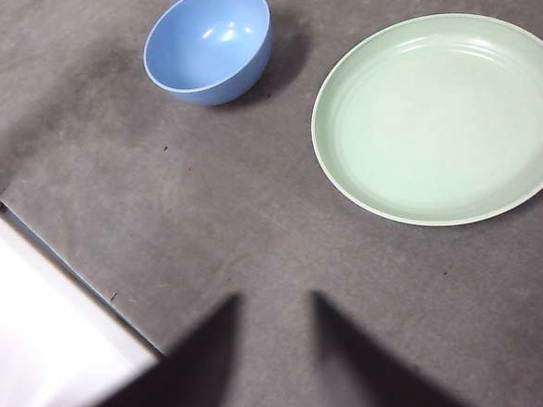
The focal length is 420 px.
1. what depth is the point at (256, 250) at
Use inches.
14.3in
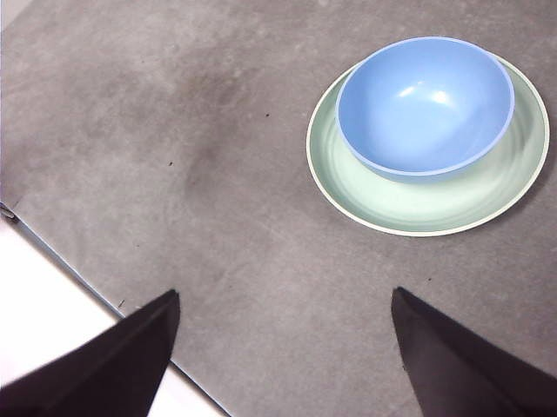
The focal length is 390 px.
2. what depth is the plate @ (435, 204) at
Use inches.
13.3in
